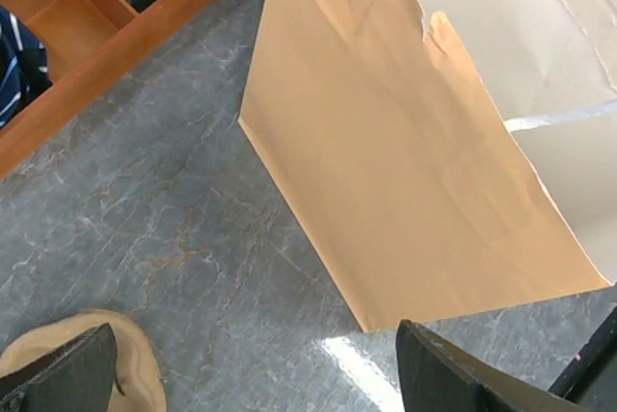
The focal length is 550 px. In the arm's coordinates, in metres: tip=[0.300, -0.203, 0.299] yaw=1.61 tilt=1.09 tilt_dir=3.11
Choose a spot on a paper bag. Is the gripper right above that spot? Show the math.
Paper bag: pixel (436, 215)
Going straight down, the gripper lands at: (213, 369)
Offset right in the picture ~ 0.101 m
Offset up in the picture ~ 0.067 m
Picture right, in the arm's axes = (cos(yaw), sin(yaw)) = (cos(1.61), sin(1.61)) = (-0.039, 0.999)
Picture up, in the arm's axes = (-sin(yaw), cos(yaw)) = (-0.999, -0.039)
Move = offset right * picture right + offset up * picture up = 0.101 * (-0.039, 0.999) + 0.067 * (-0.999, -0.039) = (-0.071, 0.098) m
Goal = tip + move = (0.300, -0.203) + (-0.071, 0.098) = (0.229, -0.105) m
Length of the move = sqrt((-0.071)**2 + 0.098**2) = 0.121 m
Lined up (within 0.02 m)? 0.121 >= 0.02, so no
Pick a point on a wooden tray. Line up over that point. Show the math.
Wooden tray: pixel (81, 7)
Going straight down, the gripper lands at: (213, 369)
Offset right in the picture ~ -0.116 m
Offset up in the picture ~ 0.303 m
Picture right, in the arm's axes = (cos(yaw), sin(yaw)) = (cos(1.61), sin(1.61)) = (-0.039, 0.999)
Picture up, in the arm's axes = (-sin(yaw), cos(yaw)) = (-0.999, -0.039)
Move = offset right * picture right + offset up * picture up = -0.116 * (-0.039, 0.999) + 0.303 * (-0.999, -0.039) = (-0.298, -0.128) m
Goal = tip + move = (0.300, -0.203) + (-0.298, -0.128) = (0.002, -0.331) m
Length of the move = sqrt((-0.298)**2 + (-0.128)**2) = 0.324 m
Lined up to begin with (within 0.02 m)? 0.324 >= 0.02, so no
